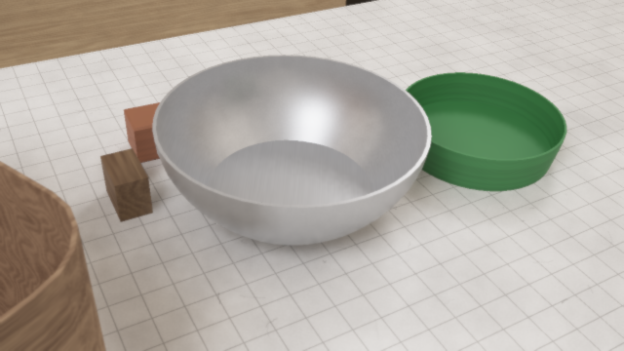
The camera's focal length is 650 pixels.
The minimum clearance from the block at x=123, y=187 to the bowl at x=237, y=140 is 0.5 inches.
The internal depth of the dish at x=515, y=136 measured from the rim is 0.9 inches.
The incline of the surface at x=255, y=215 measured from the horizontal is 79 degrees.
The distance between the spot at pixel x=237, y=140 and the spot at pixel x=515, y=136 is 8.0 inches.
